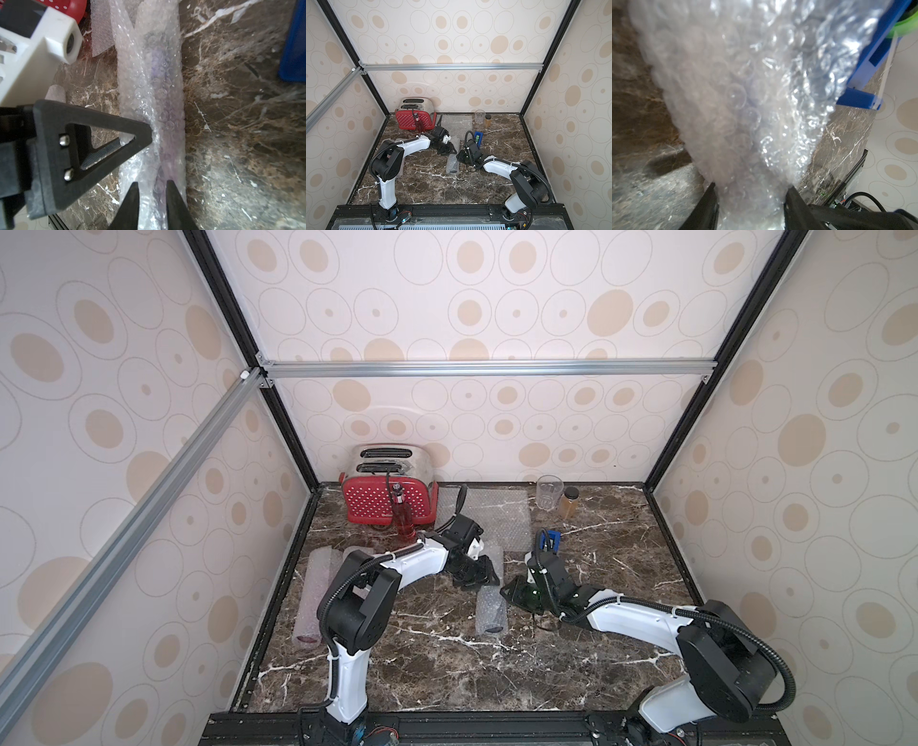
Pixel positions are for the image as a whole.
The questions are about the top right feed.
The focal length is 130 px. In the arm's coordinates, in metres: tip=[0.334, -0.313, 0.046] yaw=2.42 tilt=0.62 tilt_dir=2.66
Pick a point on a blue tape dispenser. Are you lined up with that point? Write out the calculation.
Blue tape dispenser: pixel (878, 59)
Going straight down, the gripper lands at: (727, 159)
Offset right in the picture ≈ 0.155 m
Offset up in the picture ≈ 0.086 m
Picture right, in the arm's axes = (cos(yaw), sin(yaw)) = (cos(2.42), sin(2.42)) = (-0.751, 0.661)
Picture up, in the arm's axes = (-sin(yaw), cos(yaw)) = (-0.661, -0.751)
Move = offset right × picture right + offset up × picture up = 0.155 × (-0.751, 0.661) + 0.086 × (-0.661, -0.751) = (-0.173, 0.038) m
New position = tip + move = (0.334, -0.313) + (-0.173, 0.038) = (0.161, -0.275) m
Distance to move = √((-0.173)² + 0.038²) = 0.177 m
Lined up (within 0.02 m)? 0.177 ≥ 0.02, so no
